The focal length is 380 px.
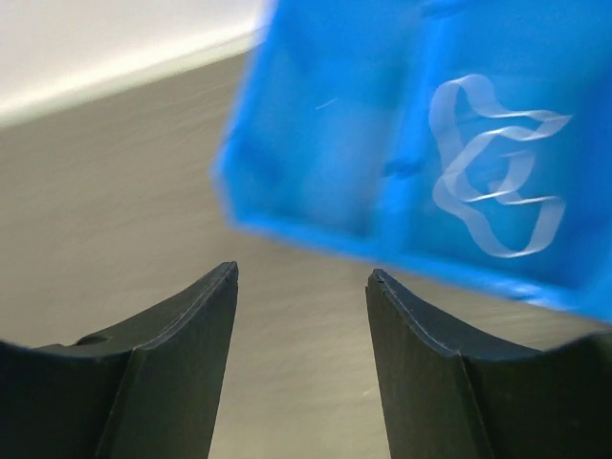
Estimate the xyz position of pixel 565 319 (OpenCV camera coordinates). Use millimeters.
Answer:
(226, 79, 324)

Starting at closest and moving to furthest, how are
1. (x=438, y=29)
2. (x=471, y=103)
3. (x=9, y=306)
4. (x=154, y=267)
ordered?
(x=438, y=29) < (x=471, y=103) < (x=154, y=267) < (x=9, y=306)

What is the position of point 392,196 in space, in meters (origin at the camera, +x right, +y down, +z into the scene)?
(0.062, -0.024, 0.274)

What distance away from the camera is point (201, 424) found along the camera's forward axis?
0.10 m

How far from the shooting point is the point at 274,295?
1.300ft

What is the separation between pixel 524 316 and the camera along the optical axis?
333 millimetres

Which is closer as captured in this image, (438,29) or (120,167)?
(438,29)

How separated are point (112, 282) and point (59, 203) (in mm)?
148

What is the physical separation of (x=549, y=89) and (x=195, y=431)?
1.382 feet

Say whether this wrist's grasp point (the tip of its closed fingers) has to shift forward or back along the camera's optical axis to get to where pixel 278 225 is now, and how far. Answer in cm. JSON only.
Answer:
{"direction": "forward", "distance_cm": 20.0}

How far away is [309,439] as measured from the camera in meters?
0.36

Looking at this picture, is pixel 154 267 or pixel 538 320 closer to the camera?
pixel 538 320

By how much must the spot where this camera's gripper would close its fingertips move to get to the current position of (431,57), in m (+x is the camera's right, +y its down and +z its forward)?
(0.099, -0.150, 0.137)

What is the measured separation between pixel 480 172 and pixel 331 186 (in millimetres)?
149

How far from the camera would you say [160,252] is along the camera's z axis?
0.44 meters

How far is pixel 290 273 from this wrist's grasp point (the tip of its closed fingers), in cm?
25.0

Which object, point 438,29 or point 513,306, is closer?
point 438,29

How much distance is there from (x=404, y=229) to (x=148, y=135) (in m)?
0.37

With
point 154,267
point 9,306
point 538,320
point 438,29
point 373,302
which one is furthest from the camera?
point 9,306

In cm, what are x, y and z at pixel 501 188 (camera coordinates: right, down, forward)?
(18.7, -3.9, 35.8)

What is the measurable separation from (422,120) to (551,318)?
211 millimetres

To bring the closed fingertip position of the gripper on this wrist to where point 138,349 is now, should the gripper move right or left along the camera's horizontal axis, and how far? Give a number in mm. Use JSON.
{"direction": "left", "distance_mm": 27}

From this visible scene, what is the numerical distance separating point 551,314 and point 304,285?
228 mm

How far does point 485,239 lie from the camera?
1.154 feet

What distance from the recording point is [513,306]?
13.25 inches

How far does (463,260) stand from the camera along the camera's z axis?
0.35 metres

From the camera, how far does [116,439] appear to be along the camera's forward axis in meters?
0.06
